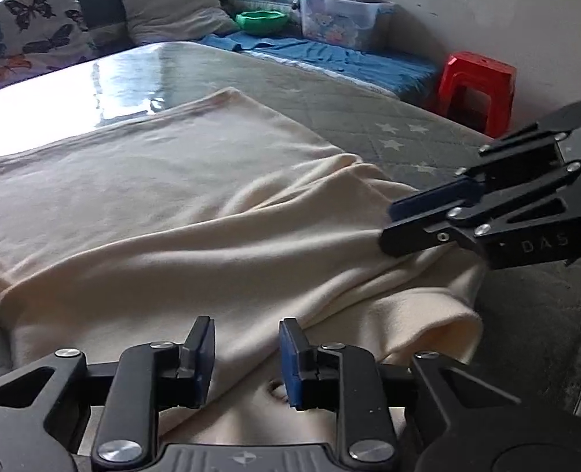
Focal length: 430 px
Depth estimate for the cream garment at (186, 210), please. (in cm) The cream garment at (186, 210) has a depth from the camera of 26.7 cm.
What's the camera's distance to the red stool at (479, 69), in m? Relative to the camera, the red stool at (479, 69) sits at a depth of 1.486 m.
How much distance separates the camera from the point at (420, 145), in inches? Relative to the camera, the point at (420, 145) sits at a depth of 15.4 in.
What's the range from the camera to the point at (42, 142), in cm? In this image, the depth of the point at (42, 142) is roughly 34.4 cm.
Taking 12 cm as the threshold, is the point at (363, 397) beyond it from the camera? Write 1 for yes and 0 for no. 0
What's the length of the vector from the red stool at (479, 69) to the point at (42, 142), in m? The red stool at (479, 69) and the point at (42, 142) are 1.605 m apart.
